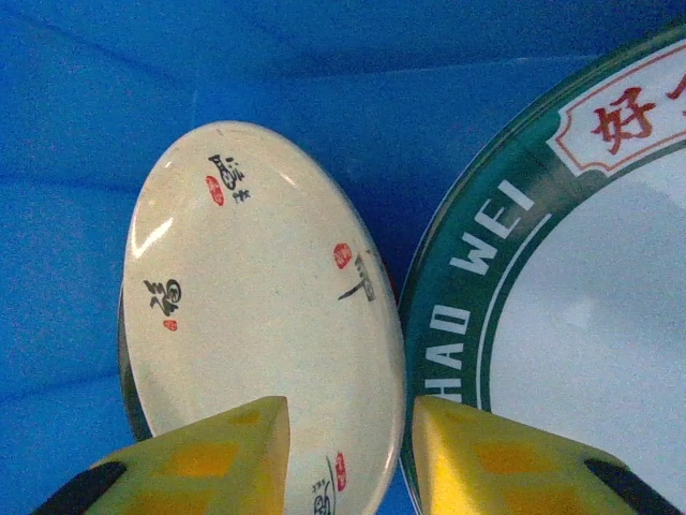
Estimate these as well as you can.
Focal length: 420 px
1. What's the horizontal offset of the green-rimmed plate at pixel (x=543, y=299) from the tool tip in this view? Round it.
6 cm right
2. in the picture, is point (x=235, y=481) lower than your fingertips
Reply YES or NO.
YES
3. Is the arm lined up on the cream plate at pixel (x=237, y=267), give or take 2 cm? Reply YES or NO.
NO
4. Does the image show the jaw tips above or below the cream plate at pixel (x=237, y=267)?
below
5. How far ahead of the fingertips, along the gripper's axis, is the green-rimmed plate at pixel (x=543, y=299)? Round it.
around 4 cm
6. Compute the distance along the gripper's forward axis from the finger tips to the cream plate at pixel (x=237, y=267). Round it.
around 7 cm
